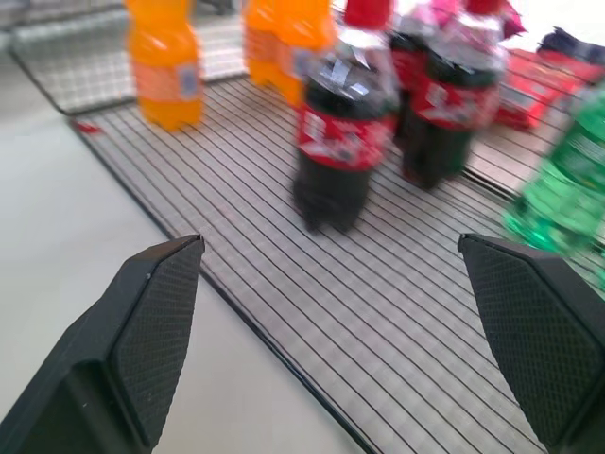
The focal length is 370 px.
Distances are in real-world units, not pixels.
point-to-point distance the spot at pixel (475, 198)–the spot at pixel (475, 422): 207 mm
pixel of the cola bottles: (342, 131)
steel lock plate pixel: not in frame
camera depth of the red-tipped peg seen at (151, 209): not in view
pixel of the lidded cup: not found
